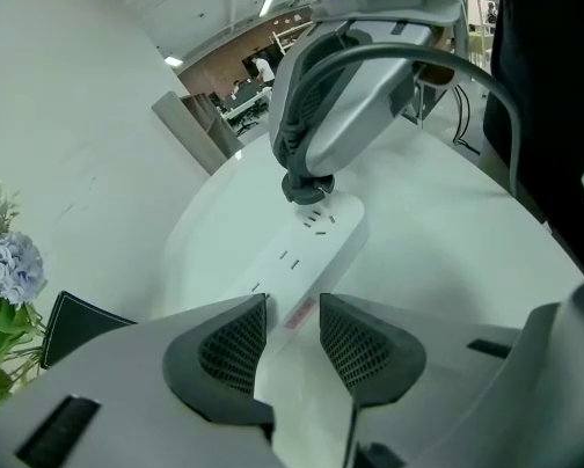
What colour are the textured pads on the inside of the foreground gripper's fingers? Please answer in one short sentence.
The textured pads are dark grey or black.
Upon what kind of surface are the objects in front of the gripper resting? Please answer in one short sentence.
They are resting on a smooth white tabletop.
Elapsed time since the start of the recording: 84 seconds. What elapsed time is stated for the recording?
84 seconds
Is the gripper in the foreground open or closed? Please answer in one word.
Open
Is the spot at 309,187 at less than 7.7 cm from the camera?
Nope.
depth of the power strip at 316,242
12.7 cm.
